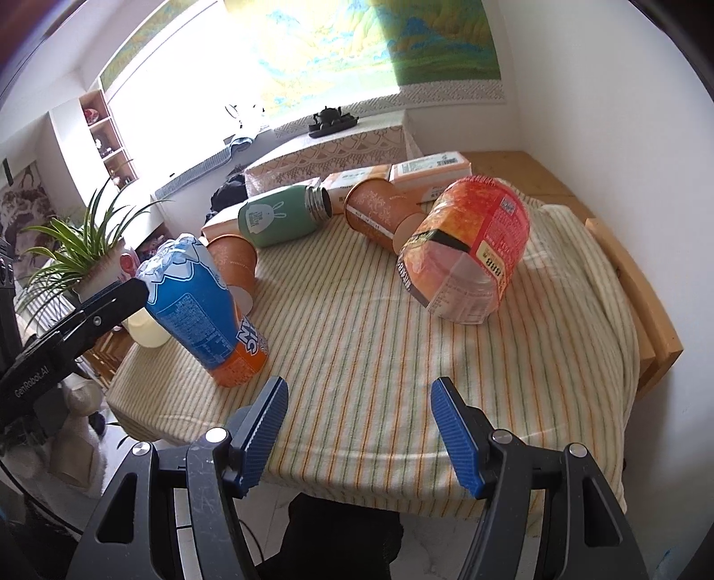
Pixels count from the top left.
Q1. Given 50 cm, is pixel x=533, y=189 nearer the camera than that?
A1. No

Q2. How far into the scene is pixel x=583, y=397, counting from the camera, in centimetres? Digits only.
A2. 12.7

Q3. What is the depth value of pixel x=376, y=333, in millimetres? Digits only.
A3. 225

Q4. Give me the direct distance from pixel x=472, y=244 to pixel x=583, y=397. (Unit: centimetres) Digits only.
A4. 12.5

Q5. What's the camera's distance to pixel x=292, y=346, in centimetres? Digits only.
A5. 23.8

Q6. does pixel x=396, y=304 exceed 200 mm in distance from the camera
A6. Yes

